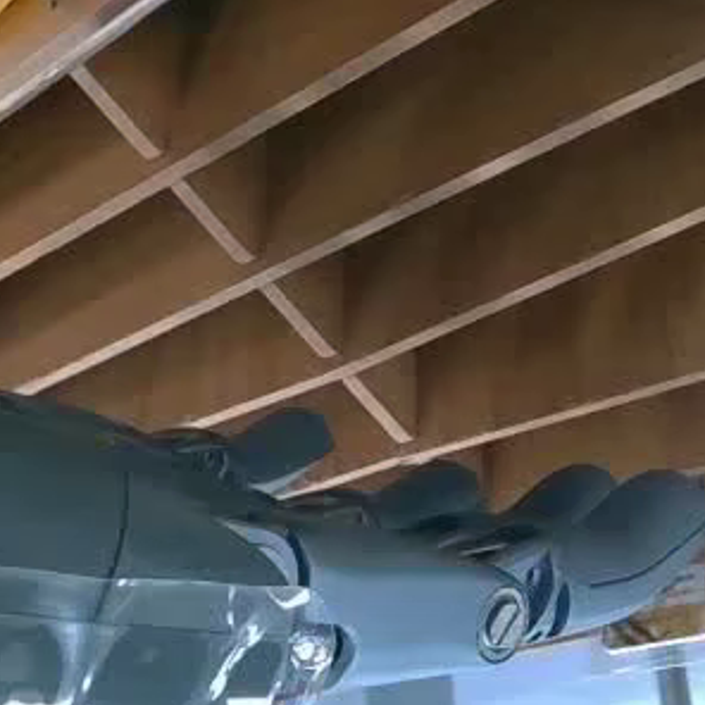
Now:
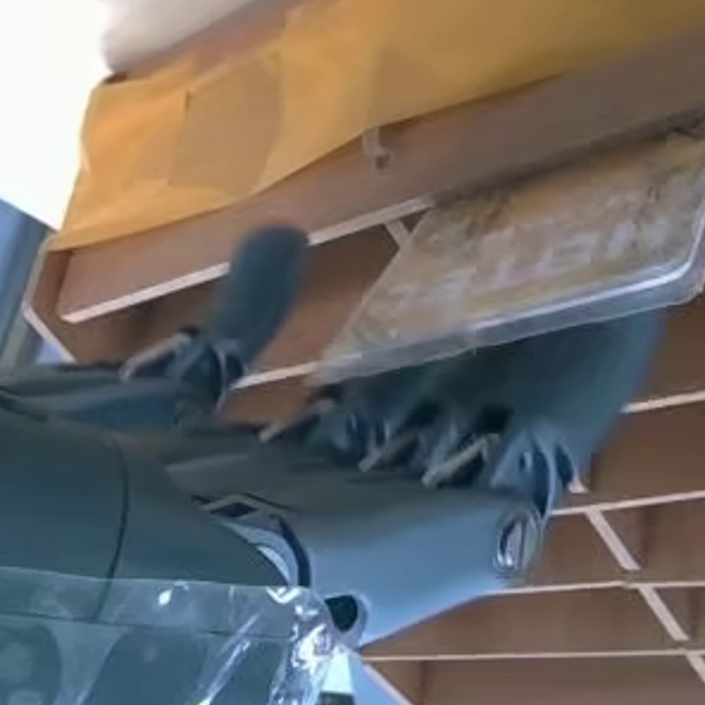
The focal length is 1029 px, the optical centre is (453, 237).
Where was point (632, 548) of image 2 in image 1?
[401, 411]
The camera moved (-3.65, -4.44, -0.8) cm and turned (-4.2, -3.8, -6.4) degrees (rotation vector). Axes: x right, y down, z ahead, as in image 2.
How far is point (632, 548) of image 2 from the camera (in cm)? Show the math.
Match in image 1: (401, 411)
Lens distortion: small
Without the rotation = (401, 411) rotated by (4.2, 3.8, 6.4) degrees = (455, 331)
Parallax in y = 331 - 548 = -217 px
Pixels from centre = 331 - 237 = 94 px
Depth = (focal length * move down - pixels from centre * move ahead) / parallax = (1029 * (-4.44) - 94 * (-0.8)) / (-217) = (-4568.76 - (-75.2)) / (-217) = -4493.56 / (-217) = 20.7 cm
